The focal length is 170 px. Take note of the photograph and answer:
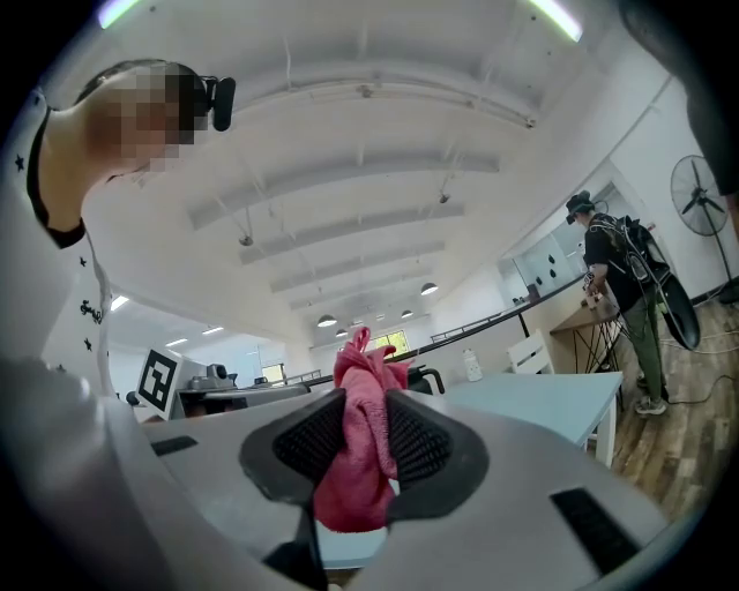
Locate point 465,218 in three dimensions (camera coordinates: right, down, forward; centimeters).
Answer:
(254.1, -219.2, 401.5)

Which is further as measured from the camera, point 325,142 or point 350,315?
point 350,315

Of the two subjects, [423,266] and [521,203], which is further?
[423,266]

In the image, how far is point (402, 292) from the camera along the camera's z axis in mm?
6500

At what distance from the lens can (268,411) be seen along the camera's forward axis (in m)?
0.067

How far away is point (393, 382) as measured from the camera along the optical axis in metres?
0.120

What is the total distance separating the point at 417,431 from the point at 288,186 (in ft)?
9.577

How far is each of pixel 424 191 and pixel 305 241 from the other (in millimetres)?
2650

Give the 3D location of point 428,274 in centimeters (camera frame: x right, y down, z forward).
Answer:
(215.2, -99.6, 610.1)

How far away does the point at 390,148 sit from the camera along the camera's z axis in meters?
2.069

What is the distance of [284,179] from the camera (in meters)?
2.056

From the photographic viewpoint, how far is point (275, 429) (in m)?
0.054

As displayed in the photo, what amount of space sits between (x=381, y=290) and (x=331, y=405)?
616.4cm

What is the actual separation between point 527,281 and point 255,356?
8273 mm

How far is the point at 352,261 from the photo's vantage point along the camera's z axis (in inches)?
188.83

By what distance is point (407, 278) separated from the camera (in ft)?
19.356

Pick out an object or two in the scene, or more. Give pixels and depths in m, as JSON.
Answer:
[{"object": "cloth", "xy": [358, 450], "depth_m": 0.083}, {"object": "kettle", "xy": [420, 382], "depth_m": 0.607}]

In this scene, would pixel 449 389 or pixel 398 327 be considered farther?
pixel 398 327
